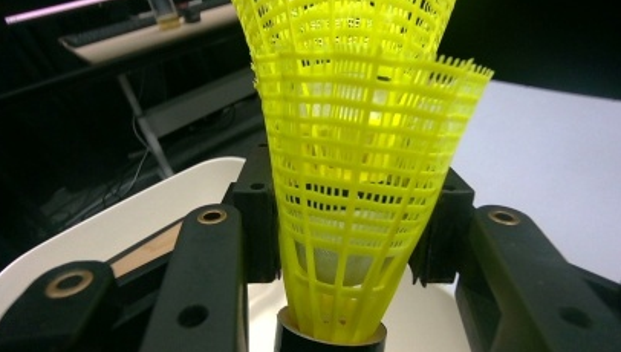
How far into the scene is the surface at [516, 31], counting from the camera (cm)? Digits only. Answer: 70.8
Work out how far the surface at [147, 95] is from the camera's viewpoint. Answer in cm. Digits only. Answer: 153.1
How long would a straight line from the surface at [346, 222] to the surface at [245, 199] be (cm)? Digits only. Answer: 2.6
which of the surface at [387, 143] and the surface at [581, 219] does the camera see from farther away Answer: surface at [581, 219]
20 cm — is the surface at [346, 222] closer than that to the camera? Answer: Yes.
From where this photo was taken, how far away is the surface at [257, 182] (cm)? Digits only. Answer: 8.8
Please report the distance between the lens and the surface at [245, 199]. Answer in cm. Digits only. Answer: 8.4
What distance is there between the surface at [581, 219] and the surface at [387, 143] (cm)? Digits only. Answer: 39.9
